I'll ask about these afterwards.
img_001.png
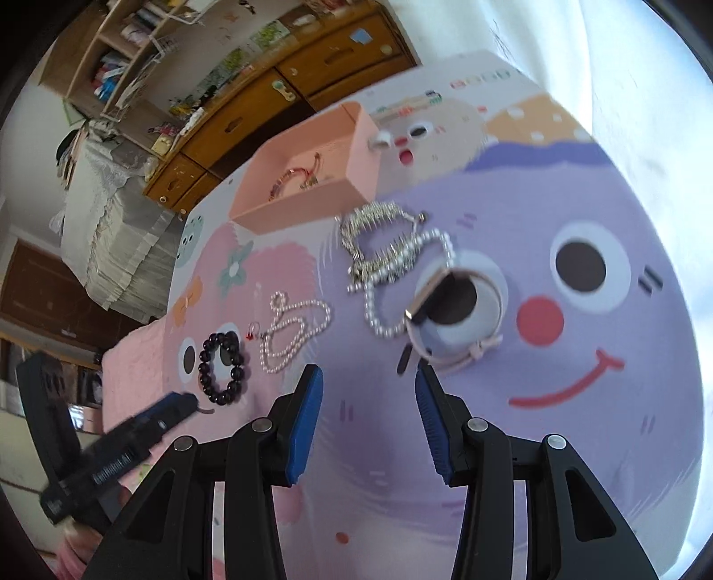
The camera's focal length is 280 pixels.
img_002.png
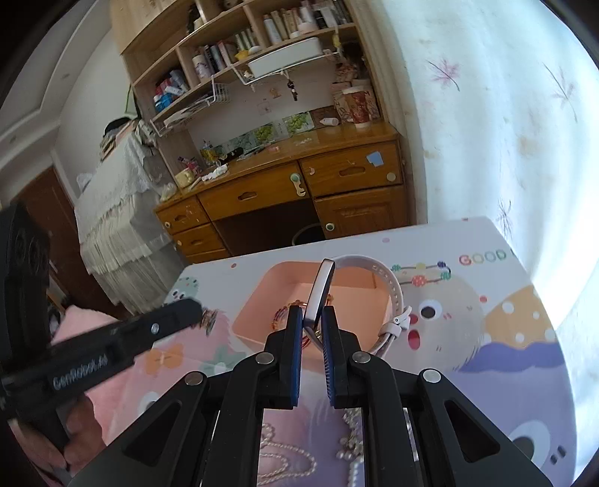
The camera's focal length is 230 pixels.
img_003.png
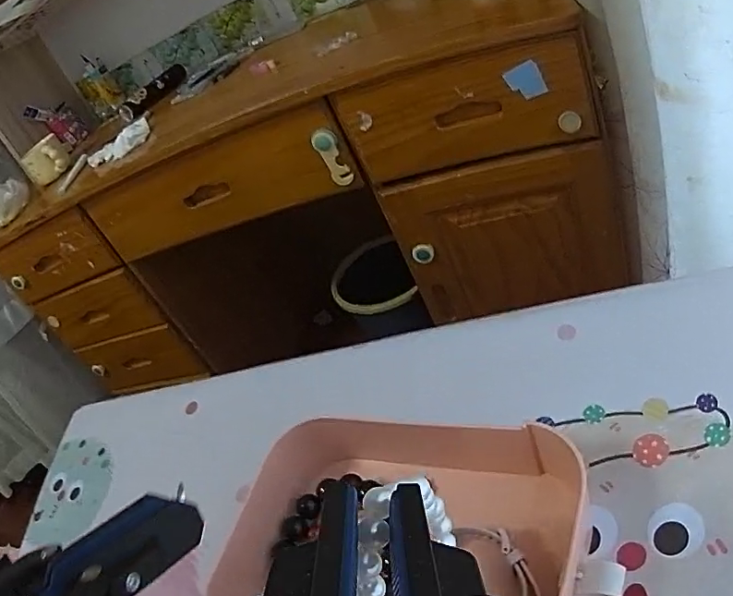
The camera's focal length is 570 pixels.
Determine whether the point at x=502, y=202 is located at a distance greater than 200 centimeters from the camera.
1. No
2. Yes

1

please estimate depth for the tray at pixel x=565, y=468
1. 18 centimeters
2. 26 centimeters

2

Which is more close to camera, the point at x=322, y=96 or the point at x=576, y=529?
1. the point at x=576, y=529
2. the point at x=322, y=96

1

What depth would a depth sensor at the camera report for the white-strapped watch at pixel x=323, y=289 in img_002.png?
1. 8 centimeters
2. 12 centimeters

2

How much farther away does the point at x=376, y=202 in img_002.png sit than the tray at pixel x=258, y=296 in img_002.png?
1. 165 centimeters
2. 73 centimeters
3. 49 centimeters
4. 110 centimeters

3

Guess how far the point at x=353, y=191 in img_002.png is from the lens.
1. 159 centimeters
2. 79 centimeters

2

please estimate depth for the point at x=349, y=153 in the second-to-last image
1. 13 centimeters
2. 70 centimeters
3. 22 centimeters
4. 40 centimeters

2

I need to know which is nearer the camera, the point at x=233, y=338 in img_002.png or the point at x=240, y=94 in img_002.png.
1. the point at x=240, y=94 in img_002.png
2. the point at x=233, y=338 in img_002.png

2

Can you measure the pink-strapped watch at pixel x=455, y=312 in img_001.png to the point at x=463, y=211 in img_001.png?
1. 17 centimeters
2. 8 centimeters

2

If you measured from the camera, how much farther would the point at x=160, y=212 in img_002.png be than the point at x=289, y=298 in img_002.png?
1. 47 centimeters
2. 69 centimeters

2

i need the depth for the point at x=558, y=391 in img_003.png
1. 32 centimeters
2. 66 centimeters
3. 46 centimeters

1

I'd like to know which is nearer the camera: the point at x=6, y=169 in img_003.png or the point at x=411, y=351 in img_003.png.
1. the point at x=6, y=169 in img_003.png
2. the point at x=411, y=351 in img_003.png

2

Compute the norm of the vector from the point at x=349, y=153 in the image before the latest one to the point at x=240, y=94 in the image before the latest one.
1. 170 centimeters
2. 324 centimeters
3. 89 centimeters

3

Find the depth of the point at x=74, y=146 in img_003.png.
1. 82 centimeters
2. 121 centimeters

2

